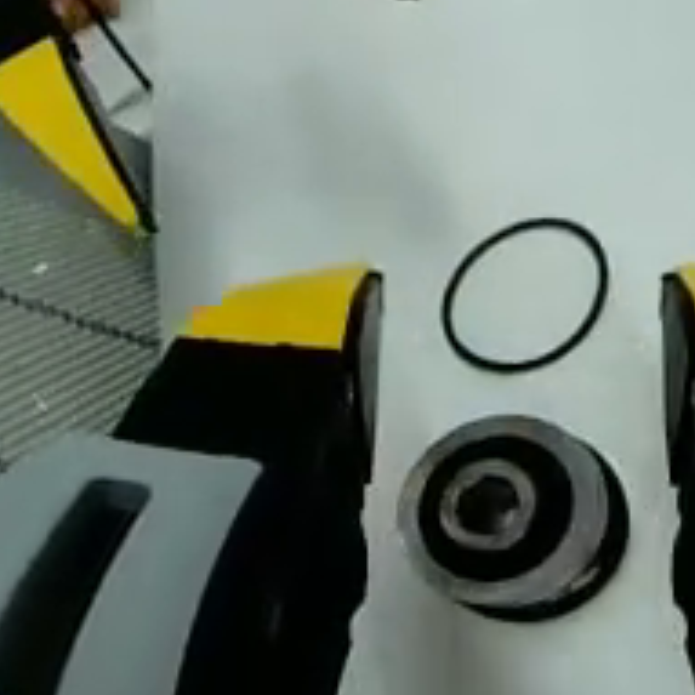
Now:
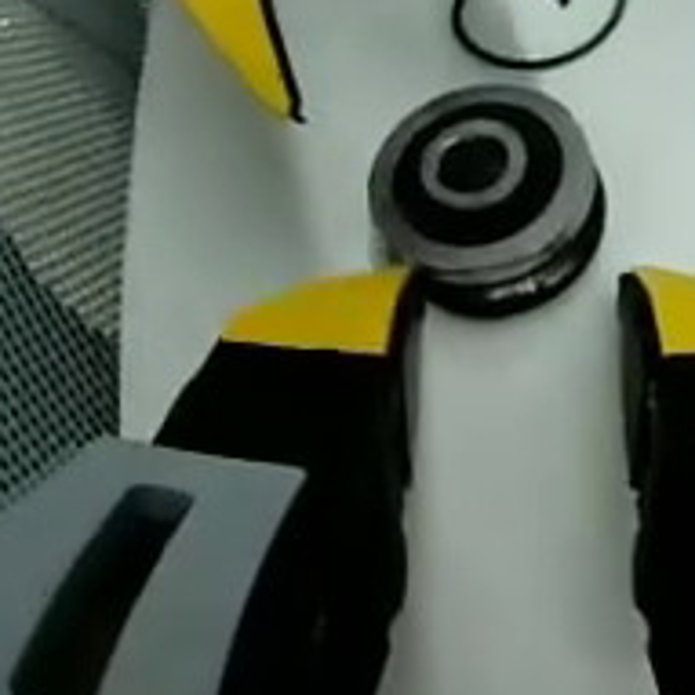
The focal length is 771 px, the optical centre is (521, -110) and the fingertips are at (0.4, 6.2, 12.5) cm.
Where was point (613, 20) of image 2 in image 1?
[597, 303]
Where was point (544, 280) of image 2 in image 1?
[573, 587]
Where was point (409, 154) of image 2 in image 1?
[427, 499]
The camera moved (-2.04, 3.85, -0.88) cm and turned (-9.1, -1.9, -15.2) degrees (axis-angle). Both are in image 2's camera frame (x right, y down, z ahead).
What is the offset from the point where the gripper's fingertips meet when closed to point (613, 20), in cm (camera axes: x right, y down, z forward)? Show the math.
Match in image 1: (597, 303)
Lens distortion: too large to triangulate
Depth ≈ 17.8 cm
Right of the camera = (x - centre x) * depth / focal length = (613 - 521) * 17.8 / 771 = 2.1 cm
Down from the camera = (y - centre y) * depth / focal length = (20 - (-110)) * 17.8 / 771 = 3.0 cm
From the fingertips = (right, down, depth) - fingertips = (2.1, 3.0, 17.8) - (0.4, 6.2, 12.5) = (1.7, -3.2, 5.3) cm
Would the fingertips close on that exact spot? no
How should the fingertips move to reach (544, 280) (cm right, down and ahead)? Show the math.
Match in image 1: (573, 587)
Lens distortion: too large to triangulate
Depth ≈ 11.9 cm
Right of the camera ≈ 0.4 cm
Down from the camera ≈ 6.6 cm
From the fingertips = (right, down, depth) - fingertips = (0.4, 6.6, 11.9) - (0.4, 6.2, 12.5) = (0.0, 0.4, -0.6) cm
Would the fingertips close on that exact spot? yes
